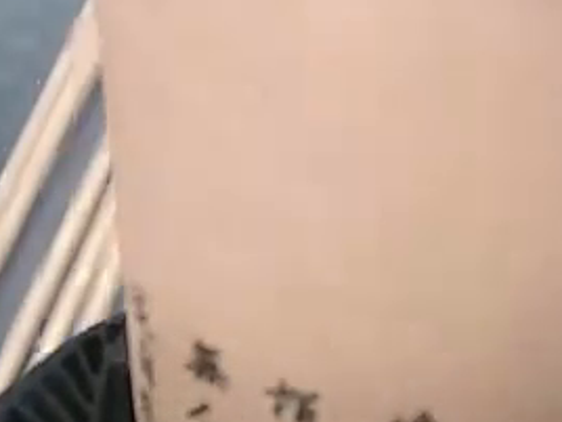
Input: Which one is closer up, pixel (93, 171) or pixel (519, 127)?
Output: Pixel (519, 127).
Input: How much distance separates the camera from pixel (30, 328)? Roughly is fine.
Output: Approx. 28 cm.
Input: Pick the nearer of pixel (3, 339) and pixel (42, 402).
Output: Pixel (42, 402).
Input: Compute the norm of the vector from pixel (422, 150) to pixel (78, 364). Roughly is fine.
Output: Approx. 7 cm.
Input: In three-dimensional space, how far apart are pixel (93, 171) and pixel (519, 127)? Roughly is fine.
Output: Approx. 24 cm.
